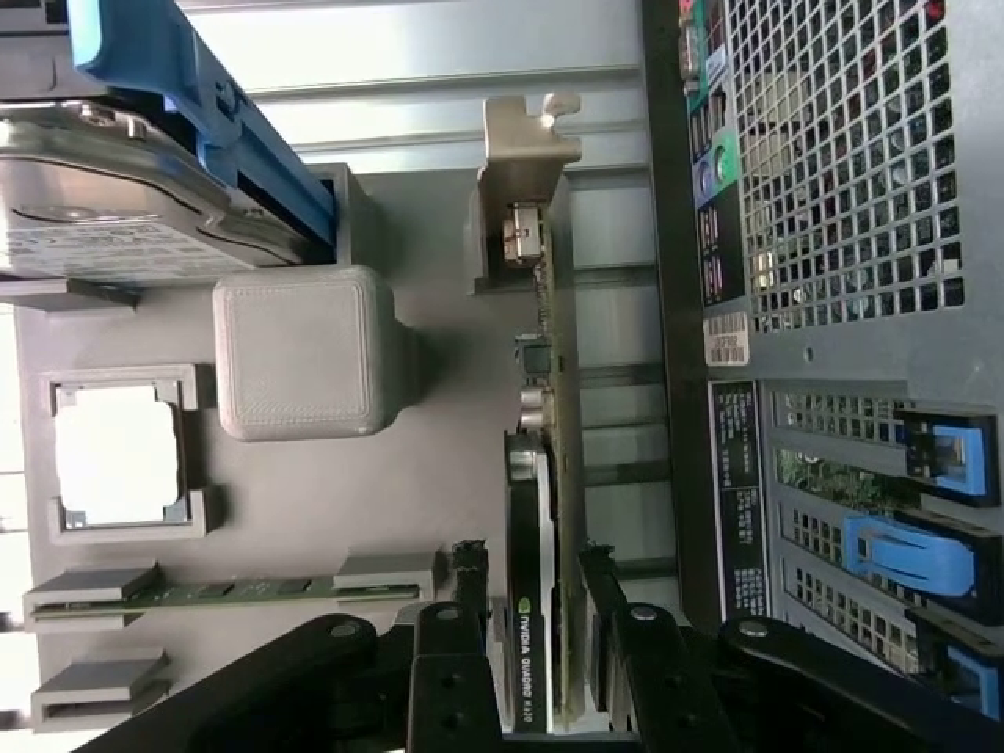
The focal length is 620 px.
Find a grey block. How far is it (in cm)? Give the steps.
Position in the image: (306, 353)
Edge pixels: (306, 266), (315, 439)
Span in pixels = √((315 - 306)² + (439 - 266)²) = 173 px
Actual span ≈ 2.9 cm
Depth = focal length · actual span / span in pixels = 620 · 2.9 / 173 = 10.4 cm
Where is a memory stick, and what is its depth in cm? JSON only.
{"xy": [236, 592], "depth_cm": 22.3}
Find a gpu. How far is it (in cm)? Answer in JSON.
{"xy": [540, 488], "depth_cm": 16.7}
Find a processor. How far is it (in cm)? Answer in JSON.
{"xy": [118, 457], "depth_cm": 22.3}
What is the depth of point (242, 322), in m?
0.101
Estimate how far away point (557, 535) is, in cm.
16.8
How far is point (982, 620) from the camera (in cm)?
10.6
